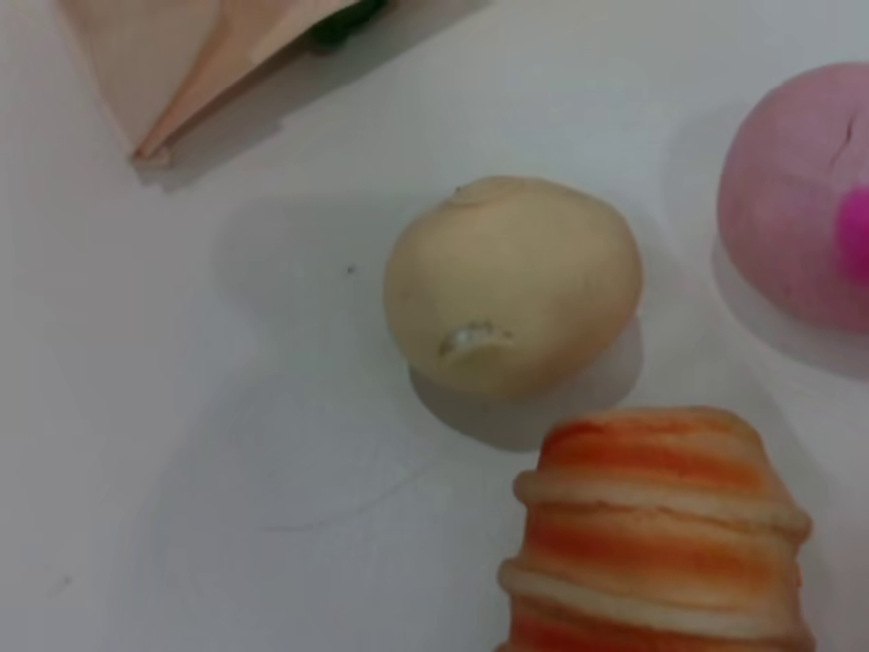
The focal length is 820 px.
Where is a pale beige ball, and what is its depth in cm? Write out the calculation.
Location: (512, 287)
Endpoints: (397, 341), (628, 226)
Span in pixels = sqrt((628 - 397)^2 + (341 - 226)^2) = 258 px
Real span ≈ 6.0 cm
Depth = focal length * real span / span in pixels = 820 * 6.0 / 258 = 19.1 cm
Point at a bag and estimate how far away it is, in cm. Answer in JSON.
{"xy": [177, 61], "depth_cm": 25.2}
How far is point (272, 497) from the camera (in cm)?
21.1
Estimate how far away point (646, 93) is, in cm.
24.4
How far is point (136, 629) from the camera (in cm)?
20.2
